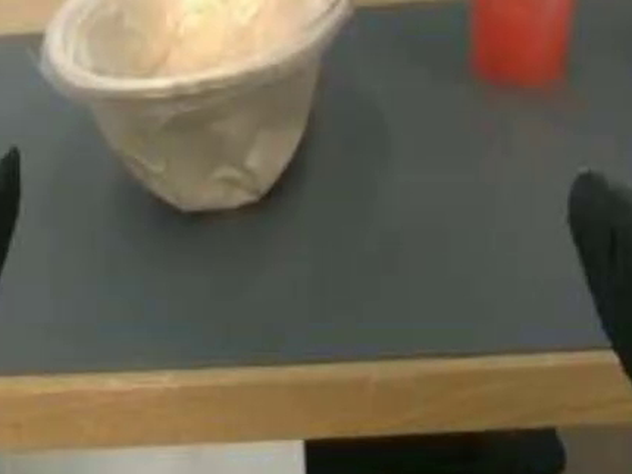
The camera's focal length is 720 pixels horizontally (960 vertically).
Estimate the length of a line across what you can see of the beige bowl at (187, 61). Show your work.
Real size ~ 12.8 cm
Edges: (59, 12), (308, 107)
Size in the image = sqrt((308 - 59)**2 + (107 - 12)**2) = 267 px
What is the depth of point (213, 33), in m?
0.43
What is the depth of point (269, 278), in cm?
30.4
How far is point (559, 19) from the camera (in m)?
0.42
